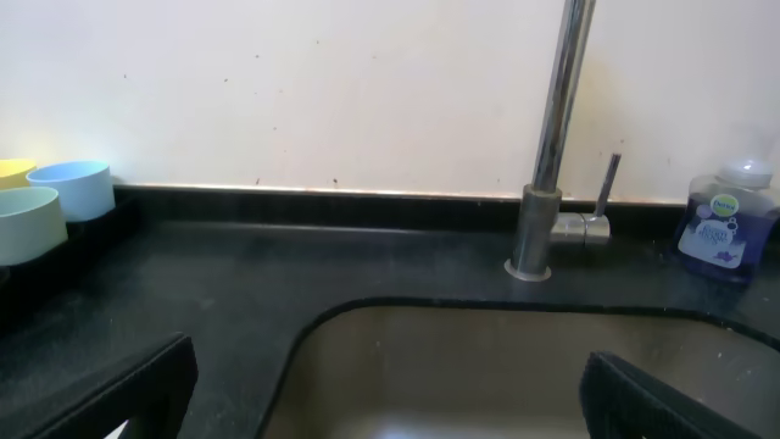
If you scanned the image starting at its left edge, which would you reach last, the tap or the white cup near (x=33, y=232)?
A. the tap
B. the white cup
A. the tap
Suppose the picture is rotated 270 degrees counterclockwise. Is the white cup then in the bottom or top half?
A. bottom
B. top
B. top
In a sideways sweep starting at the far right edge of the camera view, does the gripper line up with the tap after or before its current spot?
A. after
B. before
B. before
